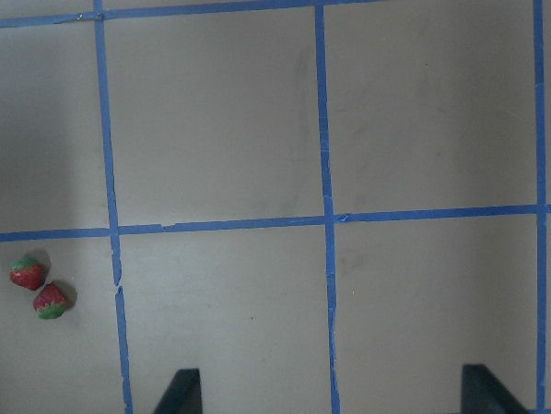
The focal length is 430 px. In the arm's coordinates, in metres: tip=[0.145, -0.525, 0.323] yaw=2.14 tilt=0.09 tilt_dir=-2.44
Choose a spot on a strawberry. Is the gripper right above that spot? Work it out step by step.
Strawberry: at (28, 272)
Spot straight below the gripper: (313, 268)
Gap right in the image: about -0.312 m
Gap up in the image: about 0.006 m
Image right, in the arm's axes = (cos(yaw), sin(yaw)) = (cos(2.14), sin(2.14)) = (-0.539, 0.842)
Image up, in the arm's axes = (-sin(yaw), cos(yaw)) = (-0.842, -0.539)
Move = gap right * image right + gap up * image up = -0.312 * (-0.539, 0.842) + 0.006 * (-0.842, -0.539) = (0.163, -0.266) m
Goal = tip + move = (0.145, -0.525) + (0.163, -0.266) = (0.308, -0.791) m
Length of the move = sqrt(0.163^2 + (-0.266)^2) = 0.312 m
Lined up (within 0.02 m)? 0.312 >= 0.02, so no
